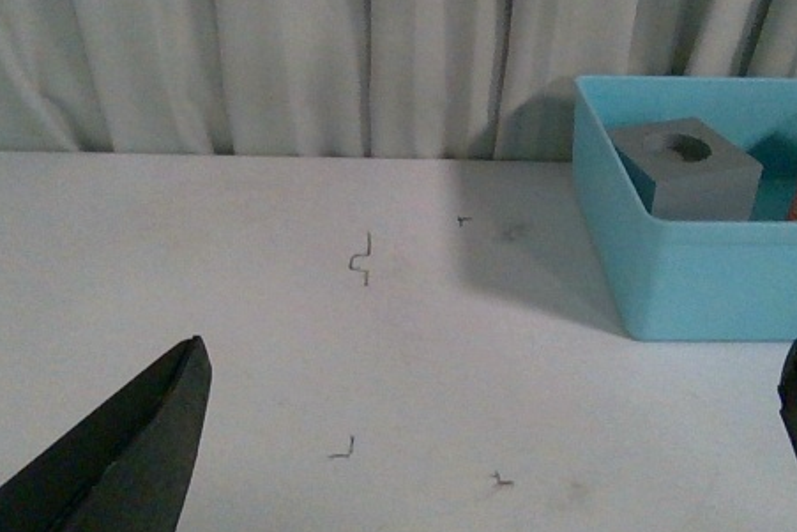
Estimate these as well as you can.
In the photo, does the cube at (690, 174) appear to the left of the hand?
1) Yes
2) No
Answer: 2
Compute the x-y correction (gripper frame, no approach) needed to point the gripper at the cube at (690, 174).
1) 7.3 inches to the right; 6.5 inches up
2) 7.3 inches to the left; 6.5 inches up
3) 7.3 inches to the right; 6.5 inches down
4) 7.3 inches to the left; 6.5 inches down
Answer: 3
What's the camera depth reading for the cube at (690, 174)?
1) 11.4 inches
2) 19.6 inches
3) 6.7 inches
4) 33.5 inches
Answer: 2
